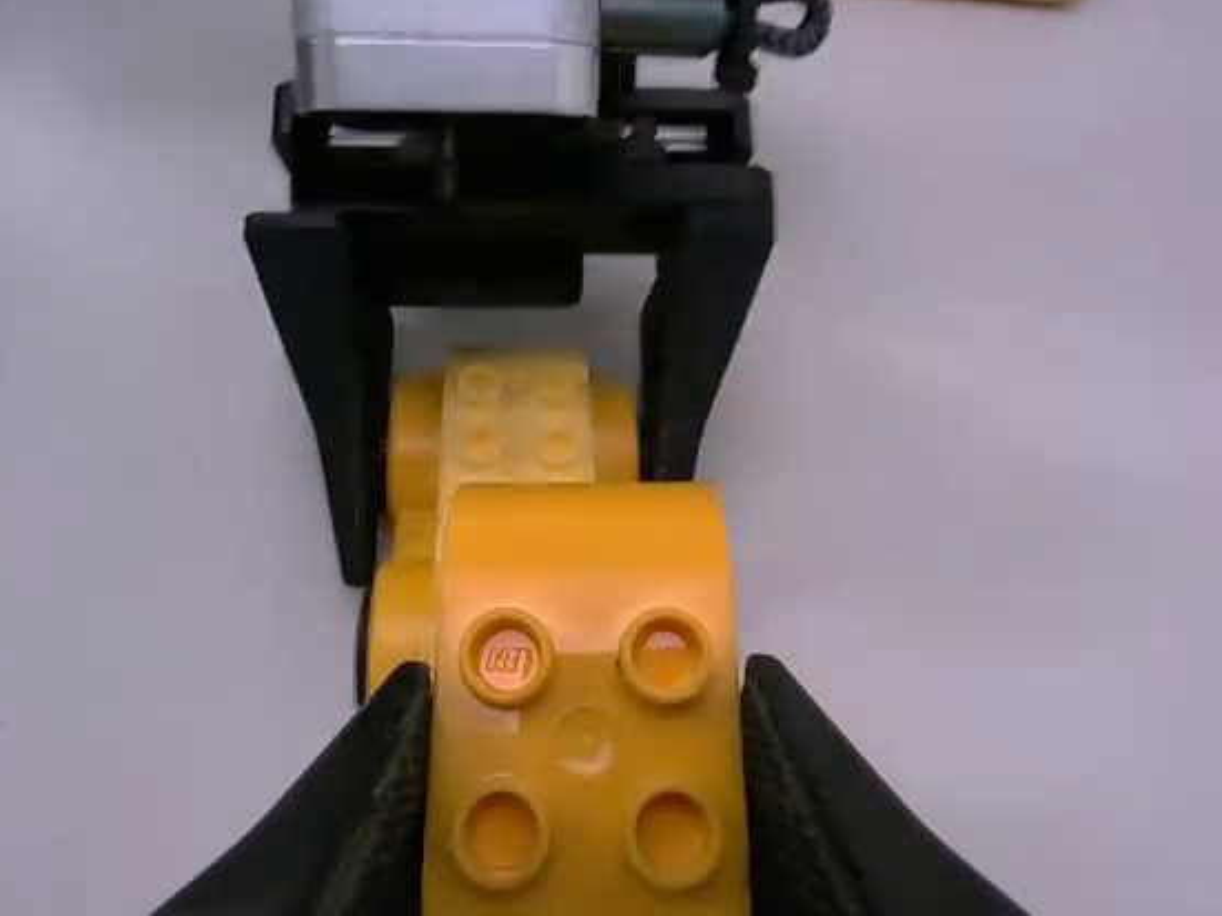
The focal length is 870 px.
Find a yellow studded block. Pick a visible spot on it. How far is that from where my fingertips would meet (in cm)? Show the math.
Where the fingertips would meet: pixel (592, 712), depth ~ 9.5 cm
Yellow studded block: pixel (586, 744), depth ~ 8.4 cm
Ahead = object depth - fingertip depth = 8.4 - 9.5 = -1.1 cm
Right of the fingertips ~ -0.1 cm
Down from the fingertips ~ -0.1 cm
Distance = sqrt(ahead**2 + right**2 + down**2) = sqrt((-1.1)**2 + (-0.1)**2 + (-0.1)**2) = 1.1 cm
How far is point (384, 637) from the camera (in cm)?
16.0
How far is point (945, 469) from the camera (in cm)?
23.9
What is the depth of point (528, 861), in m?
0.08
